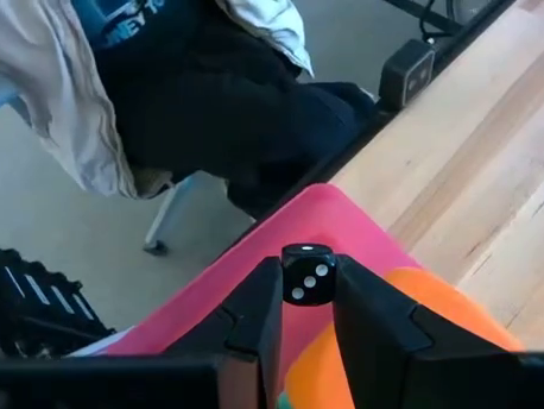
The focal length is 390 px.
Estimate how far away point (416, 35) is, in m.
1.583
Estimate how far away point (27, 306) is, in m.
0.382
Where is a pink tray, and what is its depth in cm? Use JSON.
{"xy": [320, 219], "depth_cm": 30.0}
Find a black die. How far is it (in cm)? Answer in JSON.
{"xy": [309, 260], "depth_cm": 10.5}
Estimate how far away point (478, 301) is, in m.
0.302
